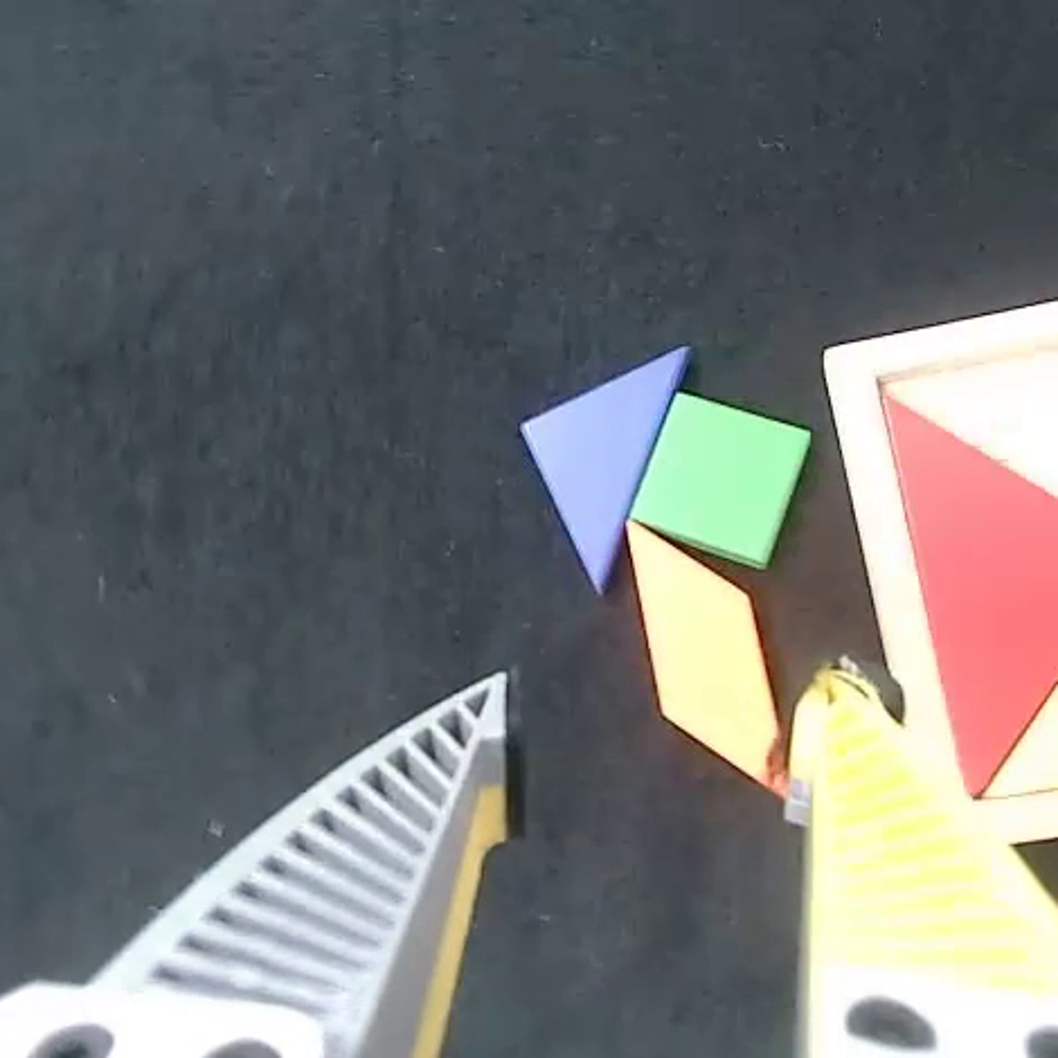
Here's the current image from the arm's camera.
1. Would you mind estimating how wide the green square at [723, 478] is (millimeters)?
Somewhere near 34 millimeters.
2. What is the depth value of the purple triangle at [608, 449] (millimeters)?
I'd estimate 253 millimeters.
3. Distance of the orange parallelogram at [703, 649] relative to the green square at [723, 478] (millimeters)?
My estimate is 41 millimeters.
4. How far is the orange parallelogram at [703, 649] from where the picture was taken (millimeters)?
237 millimeters or so.
